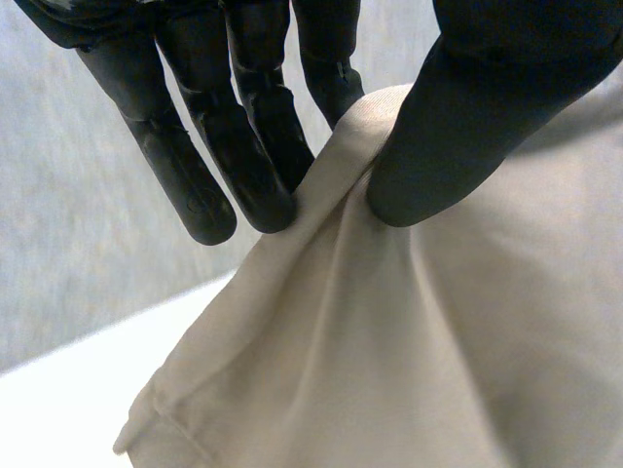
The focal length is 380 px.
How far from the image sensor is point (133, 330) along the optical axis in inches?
21.43

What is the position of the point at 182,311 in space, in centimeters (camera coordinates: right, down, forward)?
(-19.2, 11.0, 56.3)

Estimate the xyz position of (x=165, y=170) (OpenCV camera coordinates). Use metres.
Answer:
(-0.043, -0.020, 0.112)

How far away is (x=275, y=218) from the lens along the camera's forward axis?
116 mm

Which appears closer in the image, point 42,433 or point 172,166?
point 172,166

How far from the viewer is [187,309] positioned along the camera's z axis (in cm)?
56.7

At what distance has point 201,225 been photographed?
115 mm

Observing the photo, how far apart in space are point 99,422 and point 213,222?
36.8 centimetres

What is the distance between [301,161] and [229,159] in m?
0.028

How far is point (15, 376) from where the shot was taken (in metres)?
0.500

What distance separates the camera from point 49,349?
1.798ft

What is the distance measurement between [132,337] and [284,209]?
1.618 ft

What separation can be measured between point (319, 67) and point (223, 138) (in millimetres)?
50

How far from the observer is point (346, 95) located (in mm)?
143

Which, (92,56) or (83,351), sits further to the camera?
(83,351)

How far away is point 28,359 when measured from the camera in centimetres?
53.8

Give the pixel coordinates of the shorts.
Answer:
(389,370)

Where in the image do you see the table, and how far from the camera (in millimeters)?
[49, 419], 399 millimeters
